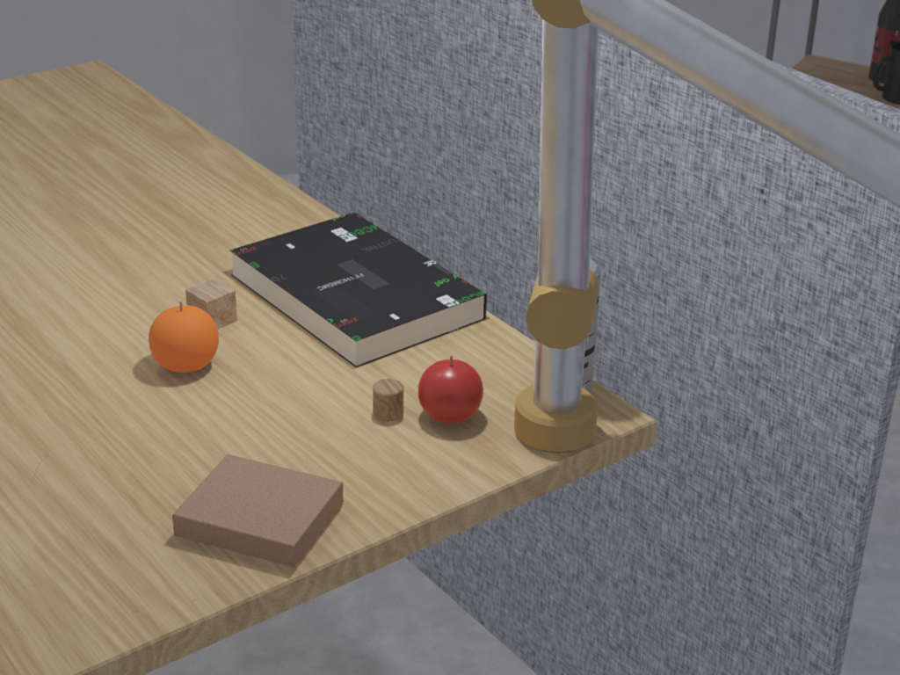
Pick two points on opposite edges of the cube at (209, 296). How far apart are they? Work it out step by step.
Physical size: about 5.3 cm
Endpoints: (195, 286), (236, 317)
Size in the image = sqrt((236 - 195)^2 + (317 - 286)^2) = 51 px
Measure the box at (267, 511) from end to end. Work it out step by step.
Physical size: about 11.6 cm
Endpoints: (192, 493), (324, 526)
Size in the image = sqrt((324 - 192)^2 + (526 - 493)^2) = 136 px
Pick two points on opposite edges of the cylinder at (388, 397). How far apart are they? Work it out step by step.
Physical size: about 3.9 cm
Endpoints: (388, 379), (388, 420)
Size in the image = 420 - 379 = 41 px
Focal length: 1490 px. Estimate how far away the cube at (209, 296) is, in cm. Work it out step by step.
Distance from the camera = focal length * physical size / size in the image = 1490 * 5.3 / 51 = 154.8 cm
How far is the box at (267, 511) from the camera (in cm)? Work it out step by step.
Distance from the camera = focal length * physical size / size in the image = 1490 * 11.6 / 136 = 127.1 cm
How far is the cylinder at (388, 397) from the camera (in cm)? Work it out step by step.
Distance from the camera = focal length * physical size / size in the image = 1490 * 3.9 / 41 = 141.7 cm
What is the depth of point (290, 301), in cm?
155.0
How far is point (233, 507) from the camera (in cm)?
123.9
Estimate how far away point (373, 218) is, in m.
2.389
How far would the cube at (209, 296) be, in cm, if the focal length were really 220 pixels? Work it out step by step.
Distance from the camera = focal length * physical size / size in the image = 220 * 5.3 / 51 = 22.9 cm
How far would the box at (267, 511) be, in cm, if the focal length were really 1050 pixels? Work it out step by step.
Distance from the camera = focal length * physical size / size in the image = 1050 * 11.6 / 136 = 89.6 cm
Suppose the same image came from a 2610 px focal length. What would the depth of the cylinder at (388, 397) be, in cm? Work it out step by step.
Distance from the camera = focal length * physical size / size in the image = 2610 * 3.9 / 41 = 248.3 cm
